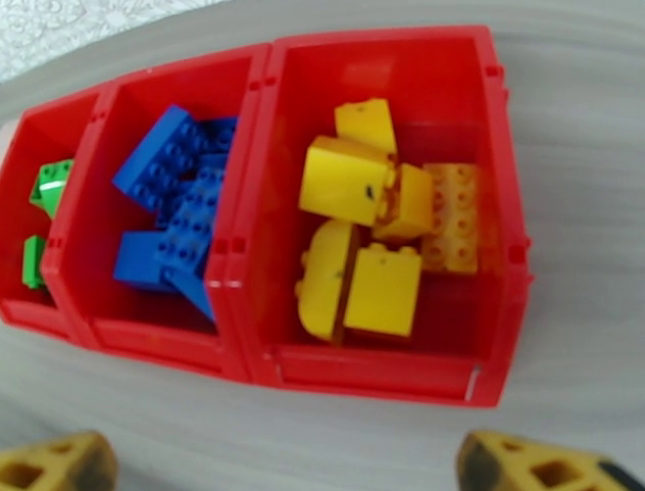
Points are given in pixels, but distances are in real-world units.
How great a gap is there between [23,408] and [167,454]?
0.539 feet

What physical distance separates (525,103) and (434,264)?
0.134 metres

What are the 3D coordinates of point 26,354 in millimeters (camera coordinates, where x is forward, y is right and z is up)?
(296, -257, -96)

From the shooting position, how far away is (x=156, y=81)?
0.798 ft

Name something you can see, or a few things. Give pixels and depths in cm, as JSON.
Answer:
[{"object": "yellow bin", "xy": [499, 243], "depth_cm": 15.7}]

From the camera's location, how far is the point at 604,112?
23.1cm

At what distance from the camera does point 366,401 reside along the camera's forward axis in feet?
0.711

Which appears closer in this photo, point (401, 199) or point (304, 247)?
point (401, 199)

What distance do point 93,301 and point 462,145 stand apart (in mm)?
246

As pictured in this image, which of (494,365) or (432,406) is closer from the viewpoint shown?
(494,365)

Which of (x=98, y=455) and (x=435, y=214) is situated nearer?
(x=98, y=455)

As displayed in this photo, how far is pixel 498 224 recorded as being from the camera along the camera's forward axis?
159 millimetres

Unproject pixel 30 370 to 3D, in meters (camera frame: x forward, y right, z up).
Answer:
(0.289, -0.249, -0.107)

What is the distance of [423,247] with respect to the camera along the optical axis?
0.735 ft

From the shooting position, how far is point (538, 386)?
19.4 centimetres

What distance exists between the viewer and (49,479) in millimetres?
59

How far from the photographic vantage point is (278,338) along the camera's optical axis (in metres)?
0.200
